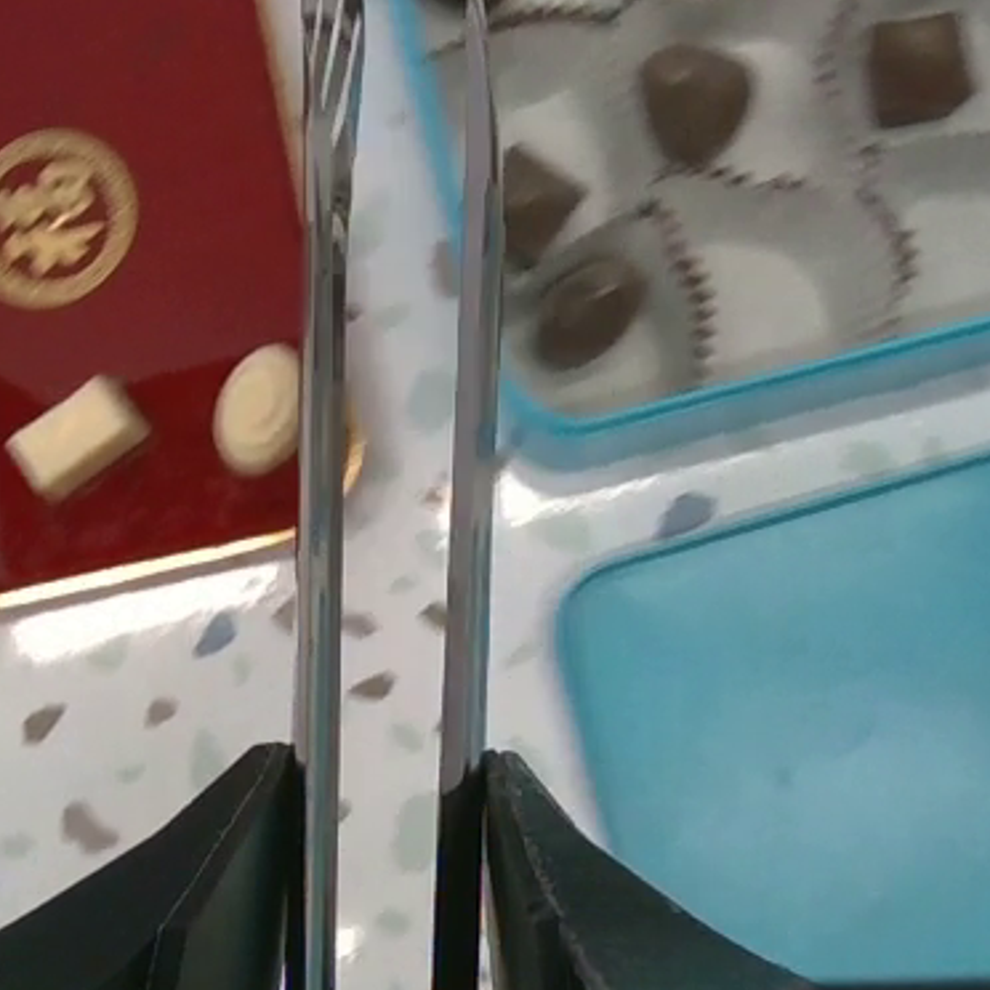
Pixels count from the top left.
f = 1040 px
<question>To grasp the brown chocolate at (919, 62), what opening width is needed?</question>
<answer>Around 3.0 cm across.</answer>
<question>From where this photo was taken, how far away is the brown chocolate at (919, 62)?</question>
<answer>It's roughly 29.9 cm from the lens.</answer>
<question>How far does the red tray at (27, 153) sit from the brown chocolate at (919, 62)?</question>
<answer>Straight line: 27.4 cm.</answer>
